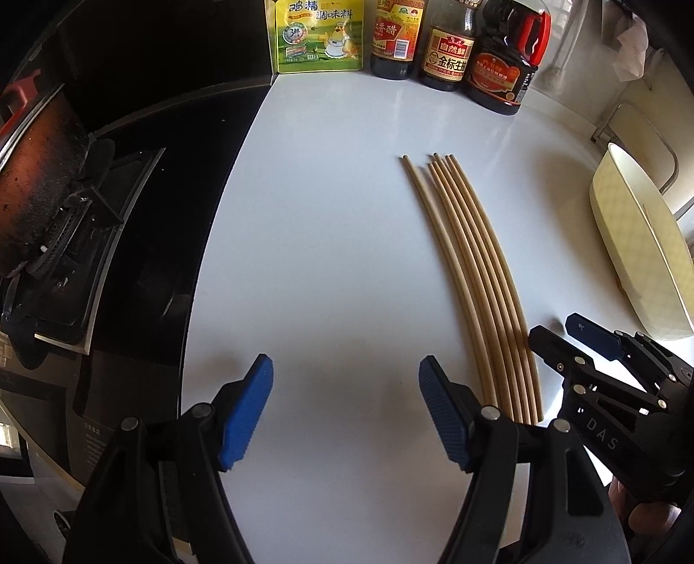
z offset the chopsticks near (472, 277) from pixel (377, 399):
2.9 cm.
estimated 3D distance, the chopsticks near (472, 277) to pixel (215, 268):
17.7 cm.
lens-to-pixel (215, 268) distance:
16.6 cm.
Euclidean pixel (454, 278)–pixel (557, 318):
10.0 cm.
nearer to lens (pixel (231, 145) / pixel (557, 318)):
Pixel (557, 318).
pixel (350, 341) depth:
15.2 cm.
